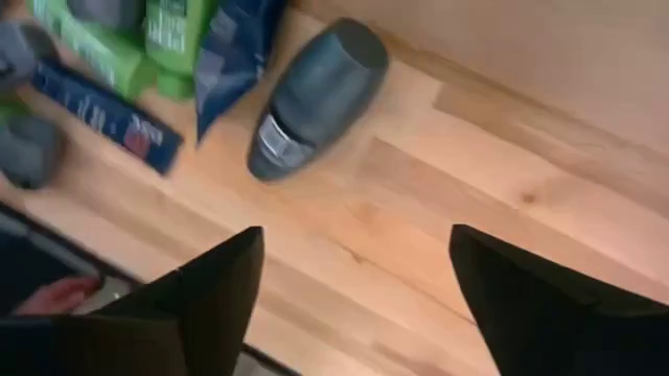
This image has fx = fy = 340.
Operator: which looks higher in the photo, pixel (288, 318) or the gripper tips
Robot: the gripper tips
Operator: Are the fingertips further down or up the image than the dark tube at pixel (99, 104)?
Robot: down
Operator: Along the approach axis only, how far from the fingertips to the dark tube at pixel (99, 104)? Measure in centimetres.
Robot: 15 centimetres
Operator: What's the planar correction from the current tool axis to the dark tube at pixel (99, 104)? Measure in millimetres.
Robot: 173 millimetres to the left, 26 millimetres up
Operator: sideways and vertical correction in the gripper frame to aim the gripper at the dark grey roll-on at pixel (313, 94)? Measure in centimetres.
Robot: 2 centimetres to the left, 4 centimetres up
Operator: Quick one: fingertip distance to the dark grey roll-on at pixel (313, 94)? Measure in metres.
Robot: 0.08 metres
